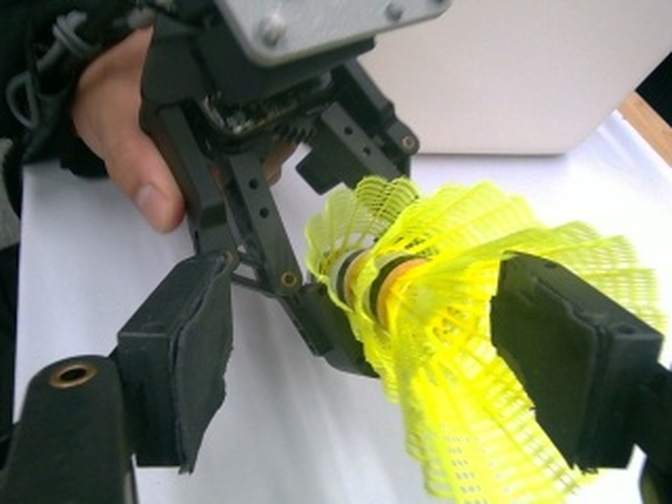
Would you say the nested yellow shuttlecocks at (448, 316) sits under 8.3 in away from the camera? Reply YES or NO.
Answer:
YES
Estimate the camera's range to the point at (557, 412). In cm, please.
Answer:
It's roughly 8.0 cm from the lens.
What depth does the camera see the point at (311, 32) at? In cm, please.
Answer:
It's about 11.3 cm away.
